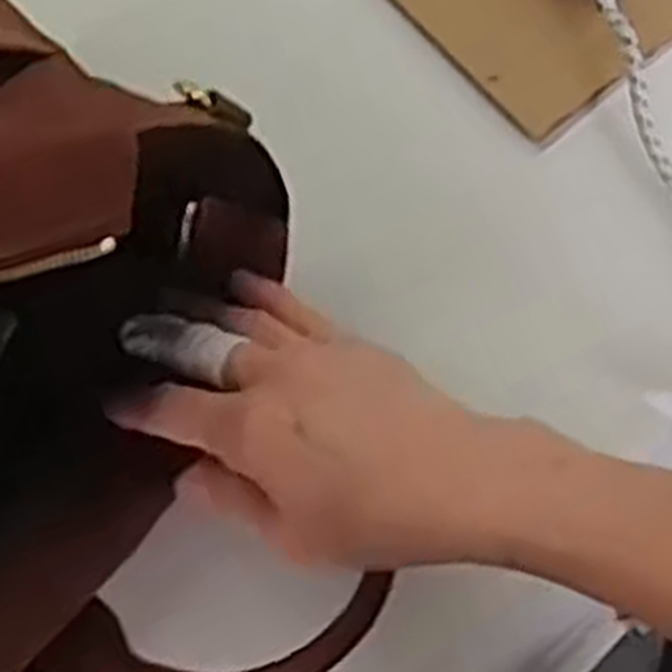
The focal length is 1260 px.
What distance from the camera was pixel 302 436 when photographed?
0.39 metres

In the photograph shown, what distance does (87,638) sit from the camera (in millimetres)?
420

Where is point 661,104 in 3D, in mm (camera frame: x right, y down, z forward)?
(146, -103, 551)

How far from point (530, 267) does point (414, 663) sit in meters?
0.17

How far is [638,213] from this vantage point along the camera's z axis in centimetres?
51.1

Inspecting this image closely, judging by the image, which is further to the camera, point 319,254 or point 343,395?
point 319,254

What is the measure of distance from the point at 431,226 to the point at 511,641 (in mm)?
174

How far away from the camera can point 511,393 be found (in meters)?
0.52

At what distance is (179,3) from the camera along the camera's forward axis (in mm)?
565

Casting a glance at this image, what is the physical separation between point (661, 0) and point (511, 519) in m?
0.30

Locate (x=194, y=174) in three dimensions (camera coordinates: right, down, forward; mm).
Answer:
(-50, -57, 446)

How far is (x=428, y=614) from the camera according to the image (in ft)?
1.51

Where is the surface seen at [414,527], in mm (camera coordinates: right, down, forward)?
(23, 56, 374)

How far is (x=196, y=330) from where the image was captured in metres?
0.44

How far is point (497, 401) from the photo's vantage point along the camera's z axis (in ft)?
1.69

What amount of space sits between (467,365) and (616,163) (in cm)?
10.5

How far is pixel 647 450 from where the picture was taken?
0.49 m

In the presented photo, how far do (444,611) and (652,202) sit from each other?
7.28 inches

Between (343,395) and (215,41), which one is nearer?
(343,395)

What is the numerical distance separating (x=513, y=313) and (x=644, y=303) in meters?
0.05

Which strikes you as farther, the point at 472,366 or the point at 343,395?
the point at 472,366
